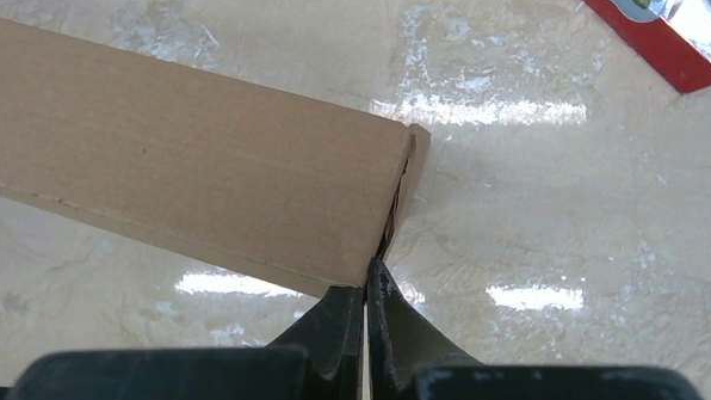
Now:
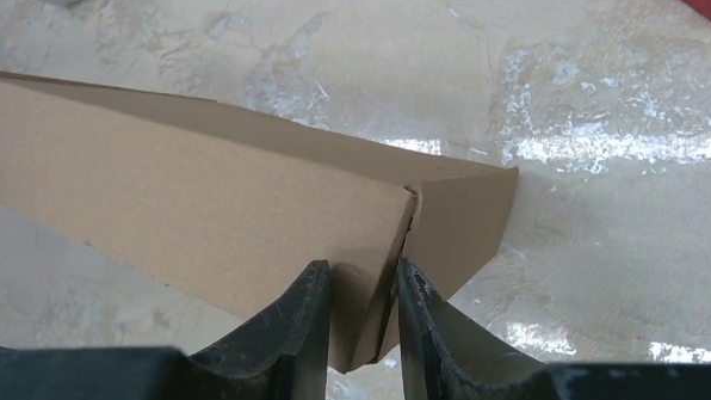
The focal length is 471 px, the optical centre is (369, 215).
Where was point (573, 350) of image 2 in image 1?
[469, 282]
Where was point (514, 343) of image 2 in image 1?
[419, 281]
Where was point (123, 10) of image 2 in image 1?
out of view
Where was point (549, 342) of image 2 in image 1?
[449, 276]
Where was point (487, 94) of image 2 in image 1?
[386, 47]
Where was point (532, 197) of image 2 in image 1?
[431, 146]
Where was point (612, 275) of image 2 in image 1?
[500, 212]
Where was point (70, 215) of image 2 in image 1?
out of view
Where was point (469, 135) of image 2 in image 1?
[370, 87]
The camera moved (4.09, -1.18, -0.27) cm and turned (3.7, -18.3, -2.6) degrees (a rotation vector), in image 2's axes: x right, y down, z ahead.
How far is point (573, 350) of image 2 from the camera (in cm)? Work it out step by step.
Same point in image 1: (469, 282)
Lens distortion: small
With the camera's turn undone = (469, 282) rotated by (-3.7, 18.3, 2.6) degrees = (642, 334)
Parallax in x = 642 - 573 = 69 px
Pixels from centre = 642 - 369 = 273 px
Depth = (focal length * move right - pixels from centre * move ahead) / parallax = (471 * 4.09 - 273 * (-0.27)) / 69 = (1926.39 - (-73.71)) / 69 = 2000.1 / 69 = 29.0 cm
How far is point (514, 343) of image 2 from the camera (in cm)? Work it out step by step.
Same point in image 1: (419, 281)
Lens distortion: small
With the camera's turn undone = (419, 281) rotated by (-3.7, 18.3, 2.6) degrees = (580, 326)
Parallax in x = 580 - 514 = 66 px
Pixels from centre = 580 - 369 = 211 px
Depth = (focal length * move right - pixels from centre * move ahead) / parallax = (471 * 4.09 - 211 * (-0.27)) / 66 = (1926.39 - (-56.97)) / 66 = 1983.36 / 66 = 30.1 cm
